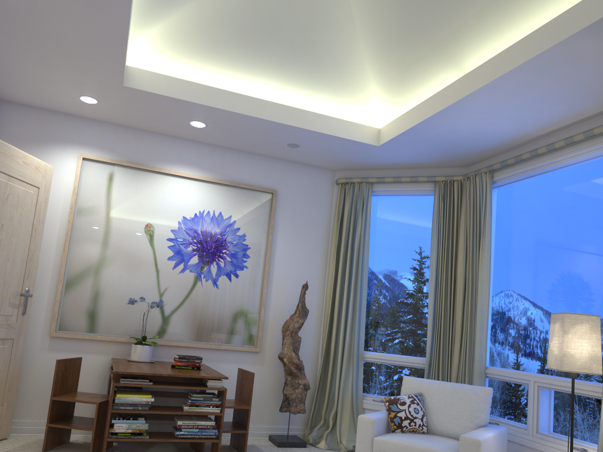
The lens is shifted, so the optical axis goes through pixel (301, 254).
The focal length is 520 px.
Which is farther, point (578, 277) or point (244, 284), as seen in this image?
point (244, 284)

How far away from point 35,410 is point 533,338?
3.70m

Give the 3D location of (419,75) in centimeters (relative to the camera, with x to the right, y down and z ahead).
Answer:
(84, -126, 369)

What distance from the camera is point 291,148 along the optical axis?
451 centimetres

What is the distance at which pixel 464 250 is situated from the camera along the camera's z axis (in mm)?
4348

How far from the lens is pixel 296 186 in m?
4.86

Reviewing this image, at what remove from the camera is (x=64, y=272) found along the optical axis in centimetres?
408

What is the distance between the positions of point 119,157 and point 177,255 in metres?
0.94

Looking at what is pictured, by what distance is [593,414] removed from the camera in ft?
10.2

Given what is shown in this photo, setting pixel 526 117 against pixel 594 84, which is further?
pixel 526 117

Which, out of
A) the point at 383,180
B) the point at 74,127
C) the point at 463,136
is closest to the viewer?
the point at 463,136

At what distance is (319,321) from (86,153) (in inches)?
97.0

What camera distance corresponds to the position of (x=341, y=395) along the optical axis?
455 centimetres

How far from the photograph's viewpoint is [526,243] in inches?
153

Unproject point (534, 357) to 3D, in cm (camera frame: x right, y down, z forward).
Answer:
(164, 73, 367)

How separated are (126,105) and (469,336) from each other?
3194 mm

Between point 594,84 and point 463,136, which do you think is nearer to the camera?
point 594,84

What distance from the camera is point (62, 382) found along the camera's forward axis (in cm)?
363

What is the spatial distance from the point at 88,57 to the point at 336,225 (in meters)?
2.52

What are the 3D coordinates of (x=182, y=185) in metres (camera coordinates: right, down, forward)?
(-1.02, -0.59, 4.47)

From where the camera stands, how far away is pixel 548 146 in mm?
3606

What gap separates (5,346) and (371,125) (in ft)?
10.7

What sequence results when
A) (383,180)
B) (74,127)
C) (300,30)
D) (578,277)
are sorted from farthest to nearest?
(383,180) > (74,127) > (300,30) > (578,277)
